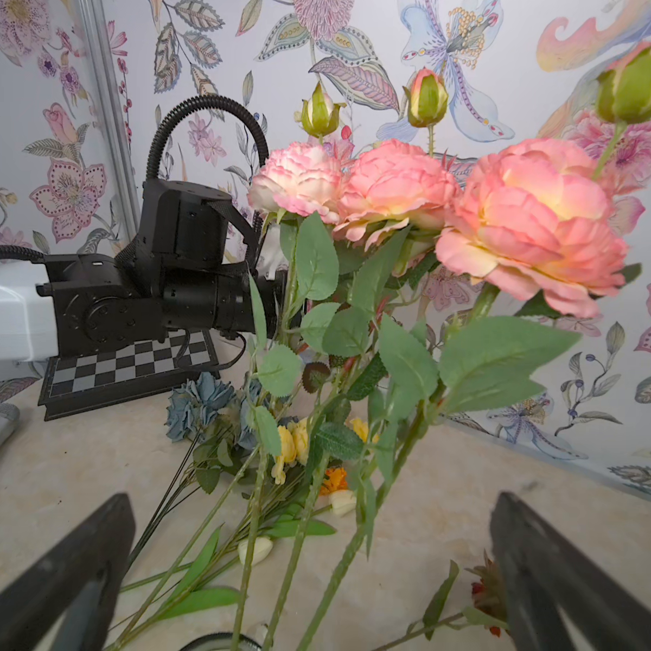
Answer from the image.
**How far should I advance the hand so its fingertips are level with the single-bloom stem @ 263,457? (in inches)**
4.5 inches from the fingertips.

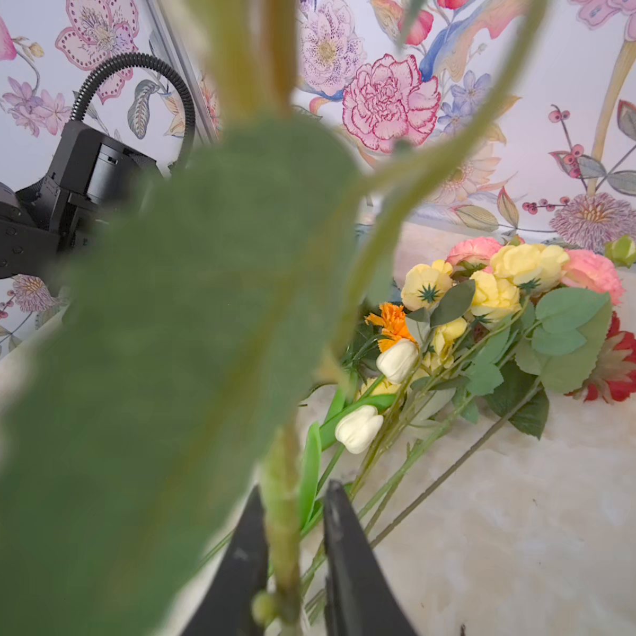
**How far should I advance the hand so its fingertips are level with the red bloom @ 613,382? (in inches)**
8.2 inches from the fingertips.

